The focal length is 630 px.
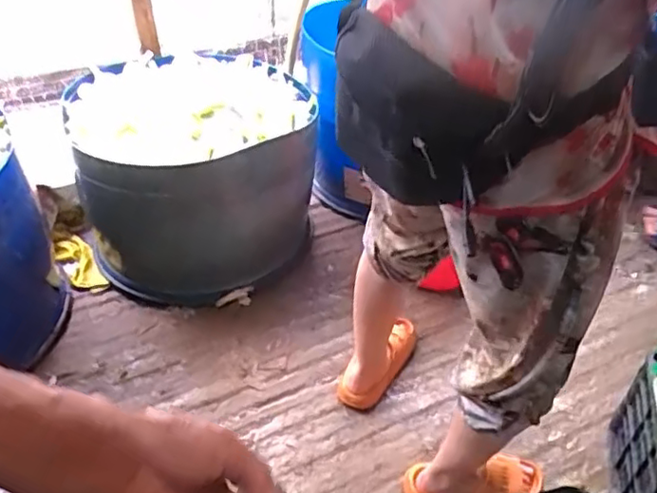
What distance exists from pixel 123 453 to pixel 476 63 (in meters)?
0.44

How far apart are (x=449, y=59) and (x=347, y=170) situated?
1.03 metres

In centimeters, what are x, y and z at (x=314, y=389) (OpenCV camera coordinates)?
(-2.8, 29.5, 128.7)

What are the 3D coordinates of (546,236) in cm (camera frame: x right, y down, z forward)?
(23.2, -1.1, 66.6)

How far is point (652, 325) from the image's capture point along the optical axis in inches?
55.71

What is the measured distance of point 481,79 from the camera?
0.58 m

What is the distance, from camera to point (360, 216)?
1665mm

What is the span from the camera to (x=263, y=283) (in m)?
1.57

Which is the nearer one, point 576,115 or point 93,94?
point 576,115

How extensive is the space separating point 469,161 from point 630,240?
1.29 meters

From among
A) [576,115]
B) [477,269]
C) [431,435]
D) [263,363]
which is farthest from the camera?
[263,363]

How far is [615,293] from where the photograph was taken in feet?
5.11

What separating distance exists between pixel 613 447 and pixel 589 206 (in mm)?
752

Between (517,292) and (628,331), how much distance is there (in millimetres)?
846

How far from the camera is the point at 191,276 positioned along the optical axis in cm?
134.1

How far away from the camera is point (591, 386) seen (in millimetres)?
1328

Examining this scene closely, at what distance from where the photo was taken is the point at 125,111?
148.0cm

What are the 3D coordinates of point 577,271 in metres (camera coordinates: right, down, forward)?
(0.275, 0.027, 0.691)

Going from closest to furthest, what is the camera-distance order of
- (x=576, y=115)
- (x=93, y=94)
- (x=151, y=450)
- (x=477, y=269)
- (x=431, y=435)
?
(x=151, y=450), (x=576, y=115), (x=477, y=269), (x=431, y=435), (x=93, y=94)

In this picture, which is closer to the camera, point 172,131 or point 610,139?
point 610,139

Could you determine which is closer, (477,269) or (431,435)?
(477,269)

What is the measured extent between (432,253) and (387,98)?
44.7 centimetres

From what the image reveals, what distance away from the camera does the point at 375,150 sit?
0.64m
